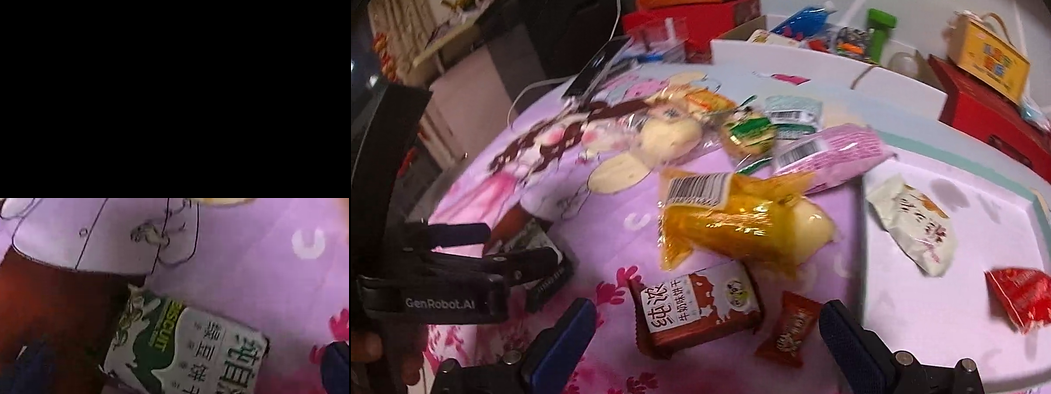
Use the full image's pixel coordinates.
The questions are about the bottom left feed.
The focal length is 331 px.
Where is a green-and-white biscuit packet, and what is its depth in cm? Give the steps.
Location: (188, 361)
Edges: (114, 332), (255, 383)
Apparent size = √((255 − 114)² + (383 − 332)²) = 150 px
Physical size ≈ 6.0 cm
Distance from the camera = focal length × physical size ÷ apparent size = 331 × 6.0 ÷ 150 = 13.2 cm
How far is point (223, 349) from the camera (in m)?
0.126
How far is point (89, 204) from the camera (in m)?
0.177
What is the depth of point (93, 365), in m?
0.143
